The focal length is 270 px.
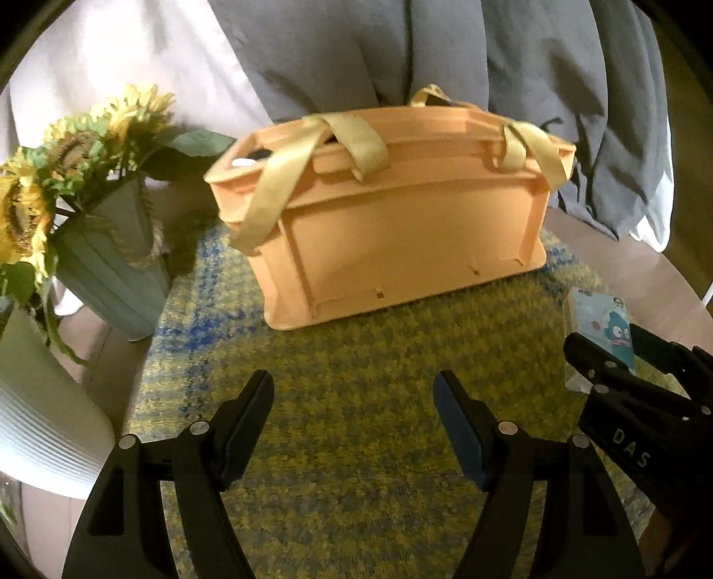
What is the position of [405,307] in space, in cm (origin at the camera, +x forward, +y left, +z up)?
(23.1, -4.5, -0.4)

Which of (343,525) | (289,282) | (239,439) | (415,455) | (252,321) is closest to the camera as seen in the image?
(239,439)

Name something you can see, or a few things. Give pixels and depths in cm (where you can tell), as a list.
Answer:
- bin (401, 240): 19.7 cm
- pack (599, 329)

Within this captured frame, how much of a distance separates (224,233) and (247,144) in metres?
0.146

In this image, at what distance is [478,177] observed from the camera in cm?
15.7

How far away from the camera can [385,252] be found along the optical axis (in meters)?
0.203

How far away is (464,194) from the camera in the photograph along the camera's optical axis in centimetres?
17.5

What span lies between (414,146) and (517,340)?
0.545 ft

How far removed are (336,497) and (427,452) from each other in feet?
0.204

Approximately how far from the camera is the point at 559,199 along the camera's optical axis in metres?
0.342

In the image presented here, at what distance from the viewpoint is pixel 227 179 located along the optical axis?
126mm

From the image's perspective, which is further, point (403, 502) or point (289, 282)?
point (289, 282)

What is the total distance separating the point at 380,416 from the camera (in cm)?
16.9

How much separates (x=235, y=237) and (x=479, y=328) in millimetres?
195

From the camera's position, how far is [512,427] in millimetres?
70

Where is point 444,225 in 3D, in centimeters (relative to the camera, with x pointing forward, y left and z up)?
(19.5, -7.0, 5.9)

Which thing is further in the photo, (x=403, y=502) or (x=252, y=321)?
(x=252, y=321)

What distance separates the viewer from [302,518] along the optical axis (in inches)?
4.86
